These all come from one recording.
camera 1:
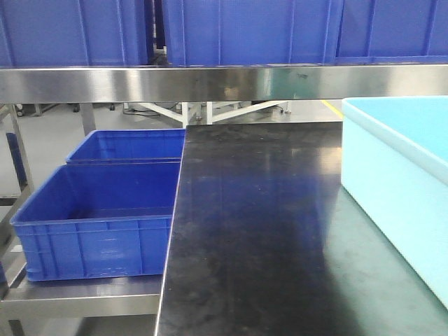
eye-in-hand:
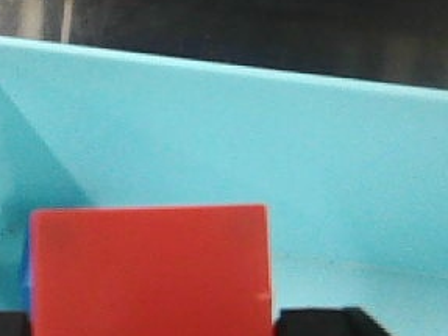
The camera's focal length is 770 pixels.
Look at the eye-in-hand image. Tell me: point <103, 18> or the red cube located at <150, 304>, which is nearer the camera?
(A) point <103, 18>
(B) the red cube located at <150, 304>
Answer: B
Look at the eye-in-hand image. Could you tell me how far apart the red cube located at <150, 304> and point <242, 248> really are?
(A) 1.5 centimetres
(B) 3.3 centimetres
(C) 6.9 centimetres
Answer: A
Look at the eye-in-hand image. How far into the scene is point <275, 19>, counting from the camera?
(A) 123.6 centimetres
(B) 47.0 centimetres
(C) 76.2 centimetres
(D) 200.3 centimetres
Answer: B
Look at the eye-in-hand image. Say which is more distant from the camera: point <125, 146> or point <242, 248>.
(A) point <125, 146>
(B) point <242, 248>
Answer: A
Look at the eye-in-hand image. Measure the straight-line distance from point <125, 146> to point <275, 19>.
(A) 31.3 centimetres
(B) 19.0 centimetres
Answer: B
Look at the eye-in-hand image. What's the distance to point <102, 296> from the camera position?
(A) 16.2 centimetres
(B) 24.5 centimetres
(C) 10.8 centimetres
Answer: C
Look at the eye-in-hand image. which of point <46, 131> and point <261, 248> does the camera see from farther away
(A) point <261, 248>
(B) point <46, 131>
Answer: B
